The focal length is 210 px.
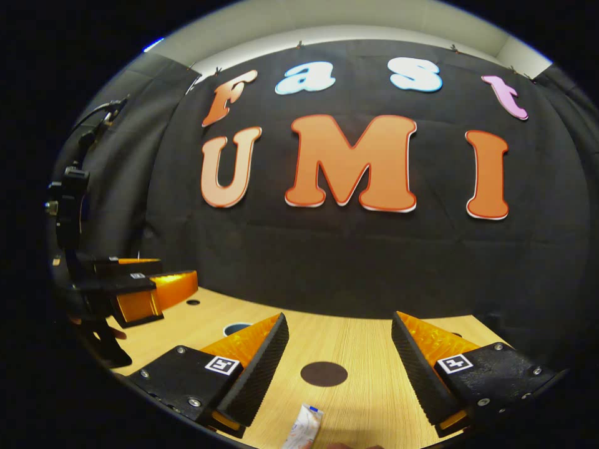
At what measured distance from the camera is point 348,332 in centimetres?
44.7

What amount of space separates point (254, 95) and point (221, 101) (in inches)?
8.72

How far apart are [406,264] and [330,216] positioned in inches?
9.75

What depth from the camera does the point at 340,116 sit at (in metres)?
0.50

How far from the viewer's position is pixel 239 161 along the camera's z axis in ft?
2.12

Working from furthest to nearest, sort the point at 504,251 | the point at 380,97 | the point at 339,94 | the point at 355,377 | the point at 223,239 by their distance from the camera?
1. the point at 223,239
2. the point at 339,94
3. the point at 380,97
4. the point at 504,251
5. the point at 355,377

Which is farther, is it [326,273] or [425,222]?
[326,273]

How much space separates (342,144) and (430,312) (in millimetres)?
597

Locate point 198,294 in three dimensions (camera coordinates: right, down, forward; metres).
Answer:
(-0.418, 0.303, 0.684)

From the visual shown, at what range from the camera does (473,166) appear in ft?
1.15

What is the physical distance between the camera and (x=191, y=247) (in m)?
0.75

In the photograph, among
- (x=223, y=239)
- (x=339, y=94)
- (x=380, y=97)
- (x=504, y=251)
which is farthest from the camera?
(x=223, y=239)

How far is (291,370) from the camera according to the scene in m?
0.29

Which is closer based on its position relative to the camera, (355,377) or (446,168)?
(355,377)

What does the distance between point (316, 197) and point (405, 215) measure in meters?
0.24

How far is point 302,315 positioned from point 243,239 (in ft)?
1.09

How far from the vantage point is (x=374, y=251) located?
18.95 inches

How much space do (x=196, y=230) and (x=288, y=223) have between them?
0.42m

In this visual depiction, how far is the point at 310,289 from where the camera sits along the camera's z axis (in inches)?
22.18

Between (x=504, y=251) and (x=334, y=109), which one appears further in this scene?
(x=334, y=109)

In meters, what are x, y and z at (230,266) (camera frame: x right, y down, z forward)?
(-0.252, 0.165, 0.674)

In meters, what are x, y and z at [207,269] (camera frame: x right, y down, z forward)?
(-0.370, 0.193, 0.712)

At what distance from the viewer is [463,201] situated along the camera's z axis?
371mm
